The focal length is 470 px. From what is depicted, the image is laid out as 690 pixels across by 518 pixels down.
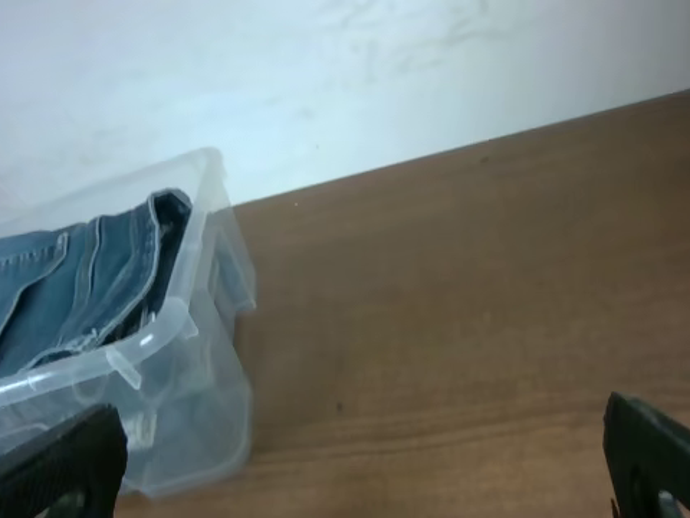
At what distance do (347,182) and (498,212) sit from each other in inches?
8.79

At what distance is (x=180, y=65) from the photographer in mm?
564

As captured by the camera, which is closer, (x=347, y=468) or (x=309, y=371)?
(x=347, y=468)

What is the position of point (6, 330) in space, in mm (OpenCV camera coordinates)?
(-243, 51, 332)

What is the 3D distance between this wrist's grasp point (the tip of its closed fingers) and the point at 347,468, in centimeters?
21.7

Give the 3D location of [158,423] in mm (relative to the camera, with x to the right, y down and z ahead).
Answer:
(-111, 98, 277)

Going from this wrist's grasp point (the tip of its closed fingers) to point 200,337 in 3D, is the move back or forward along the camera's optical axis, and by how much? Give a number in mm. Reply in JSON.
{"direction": "forward", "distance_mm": 191}

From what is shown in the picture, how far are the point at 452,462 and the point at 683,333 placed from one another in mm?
174

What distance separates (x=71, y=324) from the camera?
0.333m

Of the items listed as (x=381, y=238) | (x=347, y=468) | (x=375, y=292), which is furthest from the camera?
(x=381, y=238)

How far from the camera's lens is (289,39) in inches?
21.49

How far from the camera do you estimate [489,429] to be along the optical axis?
0.284 meters

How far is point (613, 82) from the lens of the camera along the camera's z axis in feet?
1.846

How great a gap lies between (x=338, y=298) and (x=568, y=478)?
0.768 feet

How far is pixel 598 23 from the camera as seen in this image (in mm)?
526

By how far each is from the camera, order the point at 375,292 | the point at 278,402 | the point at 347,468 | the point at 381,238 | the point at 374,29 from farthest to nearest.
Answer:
the point at 374,29 > the point at 381,238 > the point at 375,292 > the point at 278,402 > the point at 347,468

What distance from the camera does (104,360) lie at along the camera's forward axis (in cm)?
22.7

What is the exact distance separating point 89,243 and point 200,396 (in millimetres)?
187

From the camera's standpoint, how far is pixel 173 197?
0.381m

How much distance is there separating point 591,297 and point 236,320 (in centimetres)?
30.5

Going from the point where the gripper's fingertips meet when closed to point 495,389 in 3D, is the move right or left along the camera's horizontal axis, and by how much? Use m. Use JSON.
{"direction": "right", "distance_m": 0.099}

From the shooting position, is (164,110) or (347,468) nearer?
(347,468)

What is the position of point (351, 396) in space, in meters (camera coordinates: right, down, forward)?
(0.005, 0.098, 0.334)

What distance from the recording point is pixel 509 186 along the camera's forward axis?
502mm

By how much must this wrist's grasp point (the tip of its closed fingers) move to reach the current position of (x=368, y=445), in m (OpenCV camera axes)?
(0.015, 0.085, 0.204)

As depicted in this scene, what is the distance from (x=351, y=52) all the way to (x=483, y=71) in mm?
161

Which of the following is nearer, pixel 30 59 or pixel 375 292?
pixel 375 292
